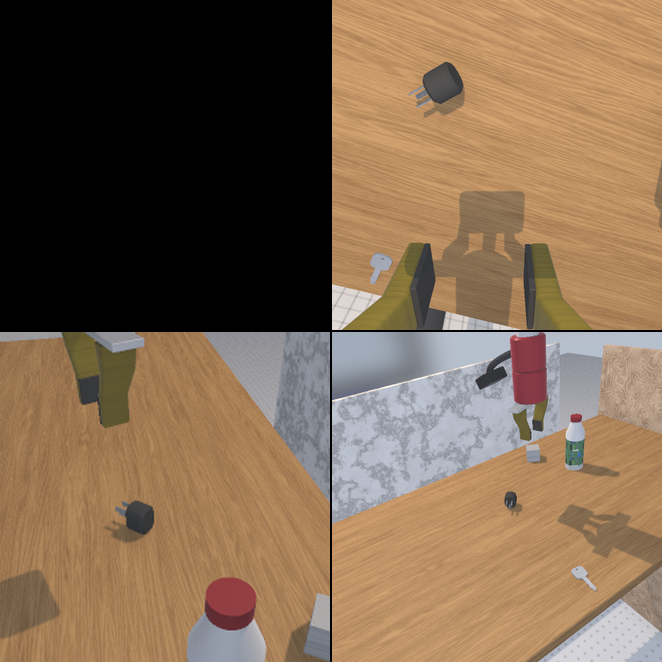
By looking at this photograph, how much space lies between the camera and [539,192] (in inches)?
13.23

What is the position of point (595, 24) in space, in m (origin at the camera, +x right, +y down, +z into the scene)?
(0.086, -0.123, 0.255)

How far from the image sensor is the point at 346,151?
0.32 metres

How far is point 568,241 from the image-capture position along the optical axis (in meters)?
0.37

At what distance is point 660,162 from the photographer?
31.5cm

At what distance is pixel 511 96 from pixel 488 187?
0.11 meters

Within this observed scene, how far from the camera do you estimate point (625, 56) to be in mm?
267

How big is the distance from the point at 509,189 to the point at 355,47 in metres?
0.21

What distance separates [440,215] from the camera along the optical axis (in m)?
0.35

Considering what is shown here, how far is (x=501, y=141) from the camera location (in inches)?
12.11

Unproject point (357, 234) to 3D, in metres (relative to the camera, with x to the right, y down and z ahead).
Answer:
(-0.177, 0.089, 0.370)

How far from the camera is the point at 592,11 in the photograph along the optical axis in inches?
9.88

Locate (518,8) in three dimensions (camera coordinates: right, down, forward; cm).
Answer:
(1.9, -13.5, 25.1)

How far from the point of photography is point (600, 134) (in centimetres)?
30.2
